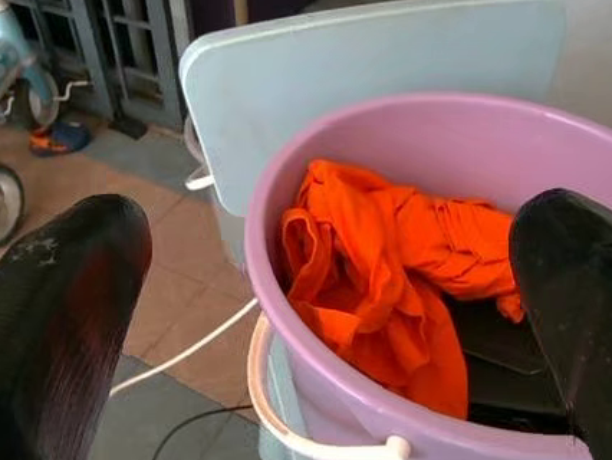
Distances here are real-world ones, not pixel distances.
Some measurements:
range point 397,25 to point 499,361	0.30 metres
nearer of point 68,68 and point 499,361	point 499,361
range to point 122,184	1.31 metres
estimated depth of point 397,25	0.51 metres
